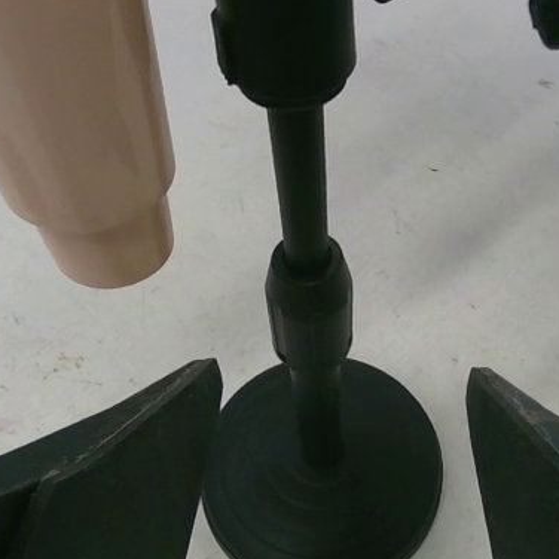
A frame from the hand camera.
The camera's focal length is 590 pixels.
Judging by eye, the black round disc at column 311, row 532 is 0.24 m from the camera.
For alignment with the black round disc at column 311, row 532, the direction of travel is left.
